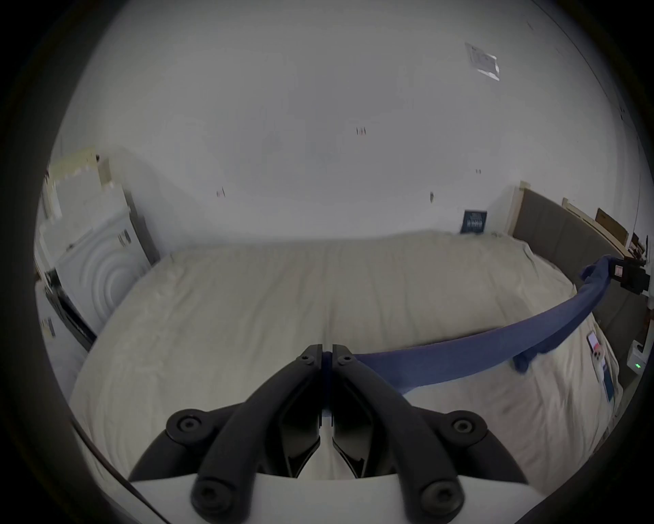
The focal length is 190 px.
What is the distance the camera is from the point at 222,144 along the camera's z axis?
653 mm

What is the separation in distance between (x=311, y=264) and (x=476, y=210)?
2.983 feet

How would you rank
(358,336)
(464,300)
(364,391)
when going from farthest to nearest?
(464,300) → (358,336) → (364,391)

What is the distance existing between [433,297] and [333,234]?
21.37 inches

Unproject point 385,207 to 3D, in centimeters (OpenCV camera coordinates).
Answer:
(26.4, -24.8, 82.7)

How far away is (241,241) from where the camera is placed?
918 millimetres

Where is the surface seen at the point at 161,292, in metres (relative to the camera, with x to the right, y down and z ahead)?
(-0.653, 0.119, 0.568)

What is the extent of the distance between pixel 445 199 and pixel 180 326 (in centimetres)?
117.6

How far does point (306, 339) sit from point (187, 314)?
0.394 m

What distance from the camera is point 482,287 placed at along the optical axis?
0.499 metres

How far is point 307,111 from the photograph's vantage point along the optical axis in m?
0.601

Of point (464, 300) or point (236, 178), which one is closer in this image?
point (464, 300)

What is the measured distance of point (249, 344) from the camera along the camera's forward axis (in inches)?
16.04

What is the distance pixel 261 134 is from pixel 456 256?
92.8 centimetres

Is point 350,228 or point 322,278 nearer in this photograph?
point 322,278

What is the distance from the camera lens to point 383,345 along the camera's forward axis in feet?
1.294

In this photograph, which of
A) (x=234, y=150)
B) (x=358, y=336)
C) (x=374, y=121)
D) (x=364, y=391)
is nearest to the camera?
(x=364, y=391)

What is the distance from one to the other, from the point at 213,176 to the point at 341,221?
642mm

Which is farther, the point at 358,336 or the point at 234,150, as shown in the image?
the point at 234,150

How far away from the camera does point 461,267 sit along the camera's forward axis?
0.600m

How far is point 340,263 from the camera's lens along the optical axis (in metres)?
0.679

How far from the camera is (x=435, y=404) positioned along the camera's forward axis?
0.263 metres

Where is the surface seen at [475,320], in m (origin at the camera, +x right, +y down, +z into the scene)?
(0.399, 0.157, 0.406)
